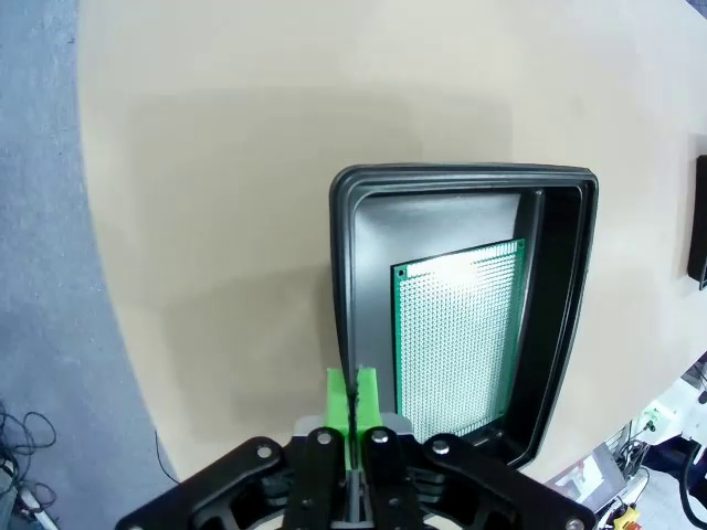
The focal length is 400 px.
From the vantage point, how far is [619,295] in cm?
33.8

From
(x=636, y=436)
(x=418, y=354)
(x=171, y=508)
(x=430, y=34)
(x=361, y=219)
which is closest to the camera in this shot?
(x=171, y=508)

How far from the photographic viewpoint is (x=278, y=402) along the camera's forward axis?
23.0 cm

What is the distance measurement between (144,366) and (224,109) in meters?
0.142

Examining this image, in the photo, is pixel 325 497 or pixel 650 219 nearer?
pixel 325 497

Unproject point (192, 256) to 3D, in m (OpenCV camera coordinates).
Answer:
(-0.081, -0.007, 0.190)

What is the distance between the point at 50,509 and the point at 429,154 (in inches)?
70.84

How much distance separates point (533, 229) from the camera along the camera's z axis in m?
0.174

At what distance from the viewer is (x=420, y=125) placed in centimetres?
21.5

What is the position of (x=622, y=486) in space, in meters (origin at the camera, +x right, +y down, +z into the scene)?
(0.539, 0.435, 0.578)

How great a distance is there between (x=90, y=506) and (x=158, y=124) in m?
1.623

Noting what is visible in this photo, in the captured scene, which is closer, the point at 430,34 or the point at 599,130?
the point at 430,34

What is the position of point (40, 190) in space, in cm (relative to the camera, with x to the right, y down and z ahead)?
(-82.8, -20.9, 80.1)

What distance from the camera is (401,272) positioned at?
6.03 inches

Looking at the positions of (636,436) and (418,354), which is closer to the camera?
(418,354)

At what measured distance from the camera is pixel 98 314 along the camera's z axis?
951mm

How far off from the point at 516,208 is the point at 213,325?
0.535 feet

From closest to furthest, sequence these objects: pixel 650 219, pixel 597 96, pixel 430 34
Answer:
pixel 430 34 → pixel 597 96 → pixel 650 219

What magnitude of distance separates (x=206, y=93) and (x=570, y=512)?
213mm

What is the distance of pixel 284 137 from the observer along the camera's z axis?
0.191 meters

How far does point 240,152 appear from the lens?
18.5cm

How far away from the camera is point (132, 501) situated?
3.764 feet

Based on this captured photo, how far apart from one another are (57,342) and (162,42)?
1.134m
